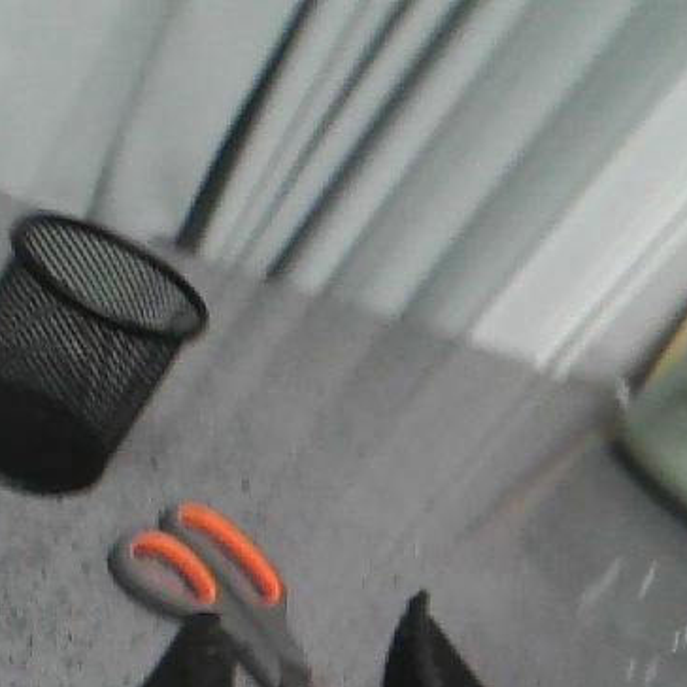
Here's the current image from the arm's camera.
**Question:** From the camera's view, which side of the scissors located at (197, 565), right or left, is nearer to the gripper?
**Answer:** right

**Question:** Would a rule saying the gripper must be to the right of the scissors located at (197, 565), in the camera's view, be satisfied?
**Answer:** yes

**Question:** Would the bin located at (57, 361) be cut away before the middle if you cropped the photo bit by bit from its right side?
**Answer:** no

